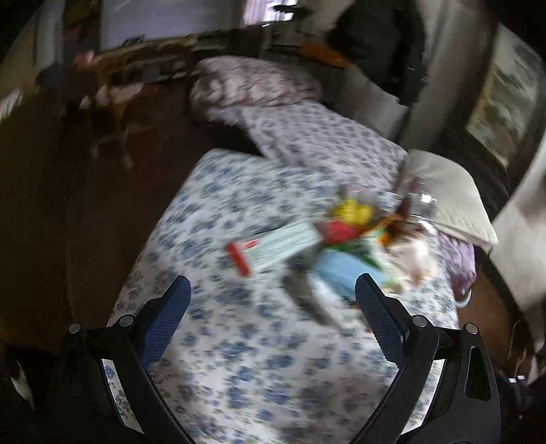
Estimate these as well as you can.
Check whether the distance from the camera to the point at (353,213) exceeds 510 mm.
No.

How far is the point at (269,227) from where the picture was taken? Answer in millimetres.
289 mm.

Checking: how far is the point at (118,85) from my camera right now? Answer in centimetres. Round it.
101 cm.

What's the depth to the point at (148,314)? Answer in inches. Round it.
3 in.

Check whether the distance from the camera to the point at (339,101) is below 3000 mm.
Yes.

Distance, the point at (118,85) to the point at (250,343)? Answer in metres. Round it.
1.82 m.

